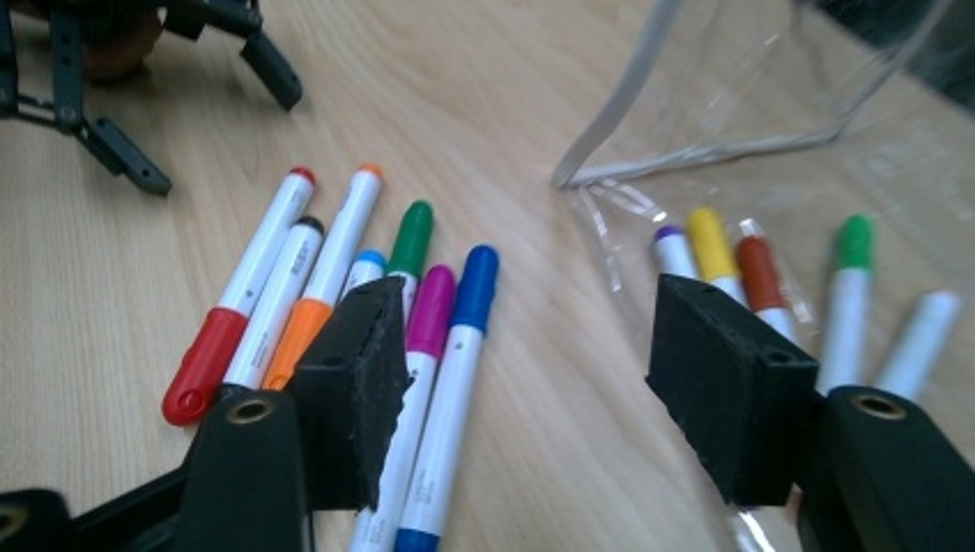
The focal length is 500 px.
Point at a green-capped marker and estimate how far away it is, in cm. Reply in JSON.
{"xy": [408, 258], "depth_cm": 23.0}
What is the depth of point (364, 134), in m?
0.296
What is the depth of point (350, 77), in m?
0.326
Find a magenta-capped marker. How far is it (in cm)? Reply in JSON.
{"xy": [438, 288], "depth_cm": 22.3}
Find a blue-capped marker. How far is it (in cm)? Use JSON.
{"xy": [431, 484], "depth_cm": 17.8}
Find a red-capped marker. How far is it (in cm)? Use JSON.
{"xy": [194, 385], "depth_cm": 18.9}
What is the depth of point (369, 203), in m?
0.252
